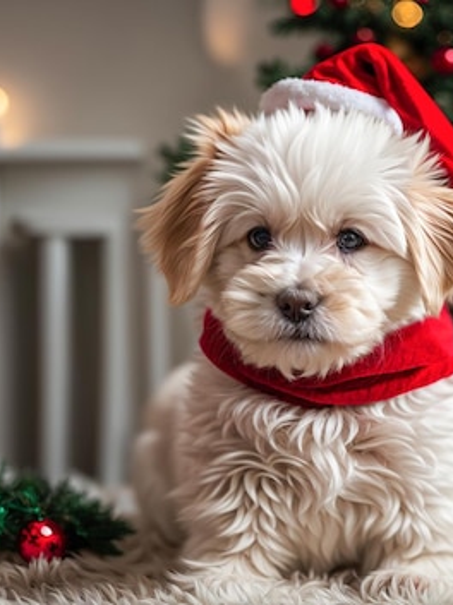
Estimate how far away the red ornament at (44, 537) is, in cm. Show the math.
Edge pixels: (19, 540), (66, 540)
Real span ~ 6.6 cm
Span in the image = 66 - 19 = 47 px
Focal length ~ 1090 px
Depth = focal length * real span / span in the image = 1090 * 6.6 / 47 = 153.1 cm
